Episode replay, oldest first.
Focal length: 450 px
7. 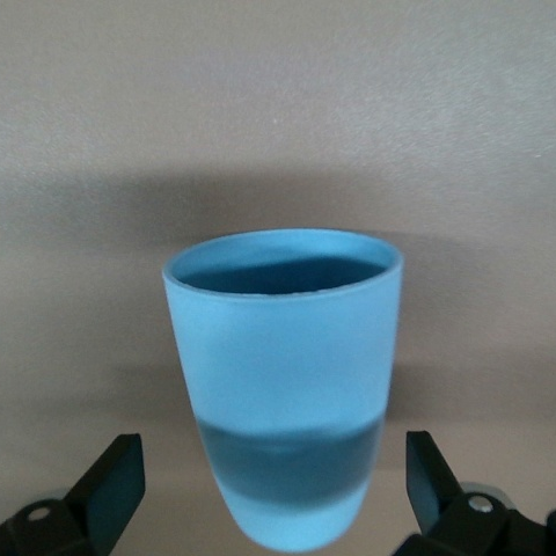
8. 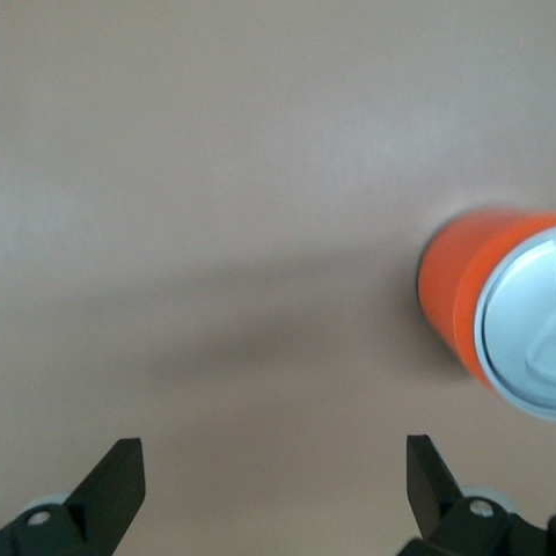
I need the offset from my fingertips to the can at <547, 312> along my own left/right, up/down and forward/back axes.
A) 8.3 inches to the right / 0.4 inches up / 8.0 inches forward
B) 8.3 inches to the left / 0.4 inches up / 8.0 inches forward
A) 8.3 inches to the right / 0.4 inches up / 8.0 inches forward
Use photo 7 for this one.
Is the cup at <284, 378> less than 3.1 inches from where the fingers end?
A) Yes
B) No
A) Yes
